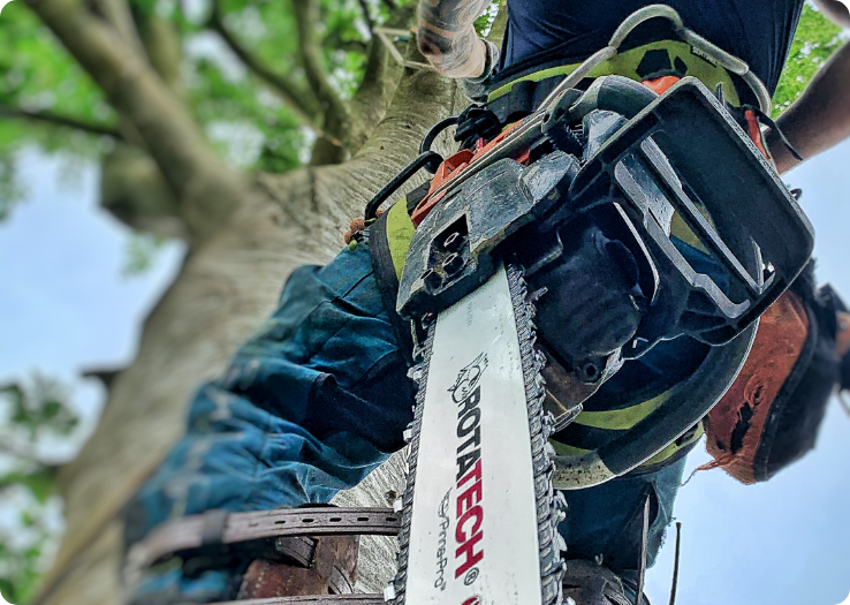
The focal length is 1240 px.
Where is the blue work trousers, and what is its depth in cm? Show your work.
Pixel: (334, 432)
Edges: (191, 418), (680, 464)
Span in the image = √((680 − 191)² + (464 − 418)²) = 491 px
True span ≈ 50.5 cm
Distance = focal length × true span ÷ span in the image = 1240 × 50.5 ÷ 491 = 127.5 cm
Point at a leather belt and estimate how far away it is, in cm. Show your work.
Pixel: (258, 530)
Edges: (127, 553), (399, 519)
Span in the image = √((399 − 127)² + (553 − 519)²) = 274 px
True span ≈ 24.6 cm
Distance = focal length × true span ÷ span in the image = 1240 × 24.6 ÷ 274 = 111.3 cm
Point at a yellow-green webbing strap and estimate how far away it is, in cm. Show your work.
Pixel: (632, 63)
Edges: (490, 93), (725, 68)
Span in the image = √((725 − 490)² + (93 − 68)²) = 236 px
True span ≈ 27.9 cm
Distance = focal length × true span ÷ span in the image = 1240 × 27.9 ÷ 236 = 146.6 cm
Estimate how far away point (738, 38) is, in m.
1.51
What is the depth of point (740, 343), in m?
1.35
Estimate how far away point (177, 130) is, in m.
0.90
